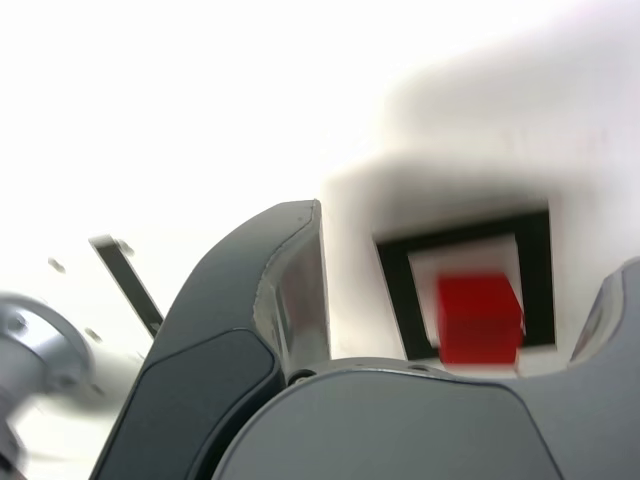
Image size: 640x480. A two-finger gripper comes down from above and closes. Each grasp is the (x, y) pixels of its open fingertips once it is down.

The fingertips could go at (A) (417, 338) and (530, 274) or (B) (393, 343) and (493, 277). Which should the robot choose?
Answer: A

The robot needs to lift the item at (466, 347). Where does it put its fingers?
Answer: [[417, 311], [527, 311]]

